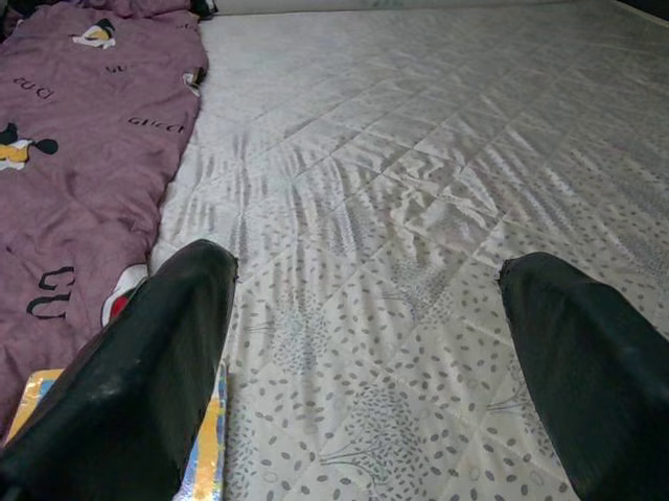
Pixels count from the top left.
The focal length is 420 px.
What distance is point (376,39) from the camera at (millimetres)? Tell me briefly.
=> Point (376,39) appears at a camera distance of 1090 mm.
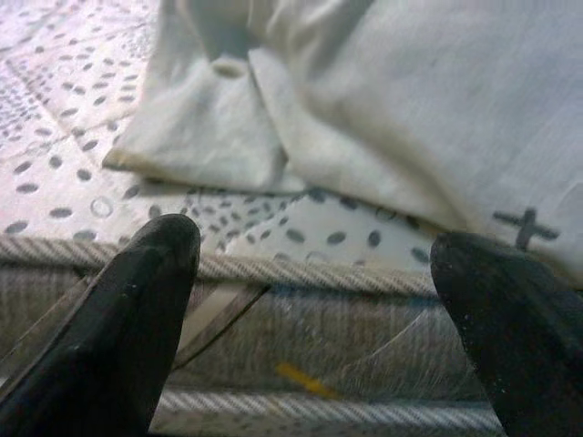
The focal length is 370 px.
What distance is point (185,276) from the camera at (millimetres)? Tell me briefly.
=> Point (185,276) appears at a camera distance of 91 mm.
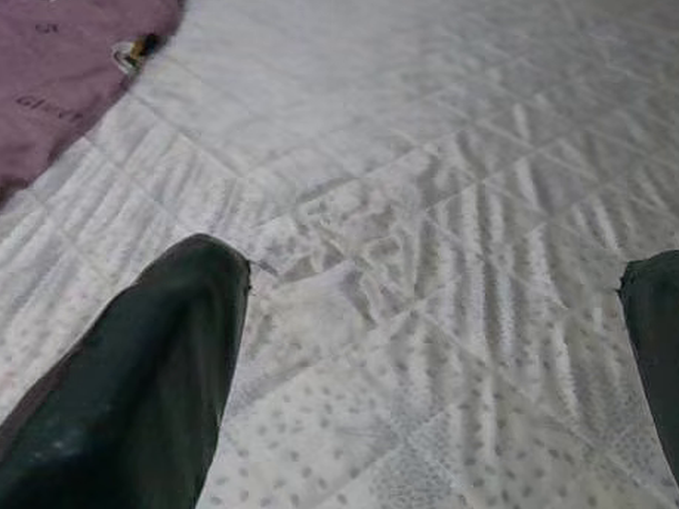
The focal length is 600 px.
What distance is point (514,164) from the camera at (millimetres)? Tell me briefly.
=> Point (514,164) appears at a camera distance of 689 mm.
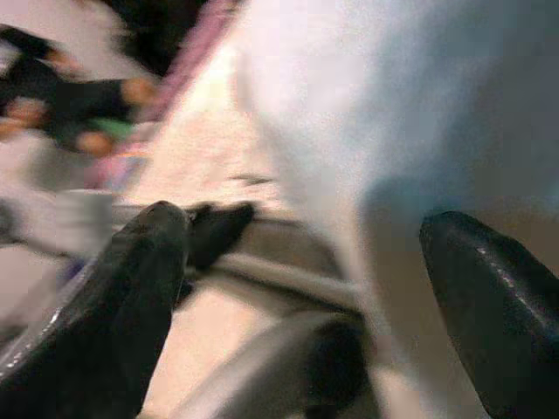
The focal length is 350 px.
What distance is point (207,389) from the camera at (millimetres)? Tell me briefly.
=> Point (207,389) appears at a camera distance of 326 mm.
